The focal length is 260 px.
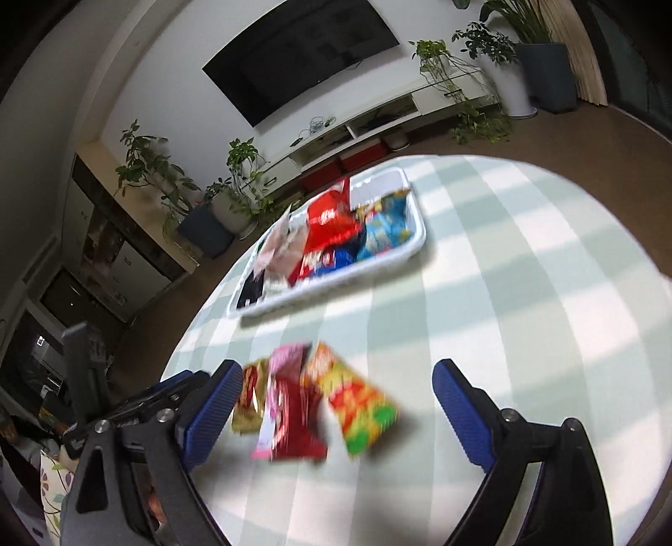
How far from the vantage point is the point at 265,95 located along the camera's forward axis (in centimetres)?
150.6

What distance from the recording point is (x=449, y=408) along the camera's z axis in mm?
90

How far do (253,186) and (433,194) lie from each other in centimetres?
186.2

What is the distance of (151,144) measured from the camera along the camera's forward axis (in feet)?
5.796

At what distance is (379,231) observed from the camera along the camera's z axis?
0.243 metres

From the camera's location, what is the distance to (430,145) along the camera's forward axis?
4.718 ft

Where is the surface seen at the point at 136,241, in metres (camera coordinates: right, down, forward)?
(-2.444, -0.597, 2.396)

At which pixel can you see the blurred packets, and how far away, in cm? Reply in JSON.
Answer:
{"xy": [292, 413], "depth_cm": 16.6}

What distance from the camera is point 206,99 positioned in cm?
150.5

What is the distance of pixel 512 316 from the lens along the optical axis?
150mm

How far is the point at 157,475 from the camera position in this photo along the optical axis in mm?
42

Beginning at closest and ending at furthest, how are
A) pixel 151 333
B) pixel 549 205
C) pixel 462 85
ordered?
1. pixel 549 205
2. pixel 462 85
3. pixel 151 333

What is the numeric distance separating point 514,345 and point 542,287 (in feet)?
0.174

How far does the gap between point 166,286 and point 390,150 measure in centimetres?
313.9

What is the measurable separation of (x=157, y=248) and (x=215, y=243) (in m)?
0.991

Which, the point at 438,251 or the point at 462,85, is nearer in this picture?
the point at 438,251

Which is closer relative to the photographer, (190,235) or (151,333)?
(190,235)

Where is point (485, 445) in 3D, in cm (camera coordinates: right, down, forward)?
(4.7, 4.9, 6.0)
